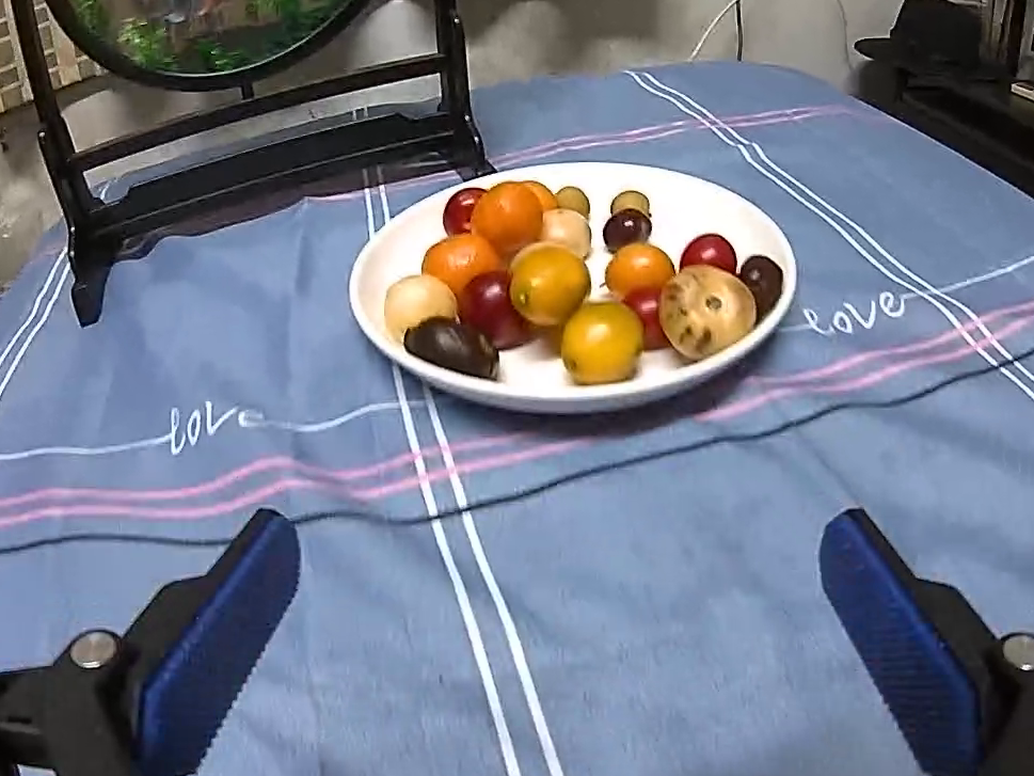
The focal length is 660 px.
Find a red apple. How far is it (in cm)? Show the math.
Position in the image: (482, 302)
Edge pixels: (476, 275), (506, 348)
Apparent size = sqrt((506 - 476)^2 + (348 - 275)^2) = 79 px
Actual size ≈ 4.1 cm
Distance from the camera = focal length * actual size / apparent size = 660 * 4.1 / 79 = 34.3 cm
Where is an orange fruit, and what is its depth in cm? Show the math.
Position in the image: (506, 216)
Edge pixels: (491, 242), (530, 189)
Apparent size = sqrt((530 - 491)^2 + (242 - 189)^2) = 66 px
Actual size ≈ 3.8 cm
Distance from the camera = focal length * actual size / apparent size = 660 * 3.8 / 66 = 38.0 cm
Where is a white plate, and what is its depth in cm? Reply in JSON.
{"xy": [690, 206], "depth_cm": 43.7}
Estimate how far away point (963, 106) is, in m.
1.08
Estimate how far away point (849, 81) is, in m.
1.34
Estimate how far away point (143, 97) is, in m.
0.95
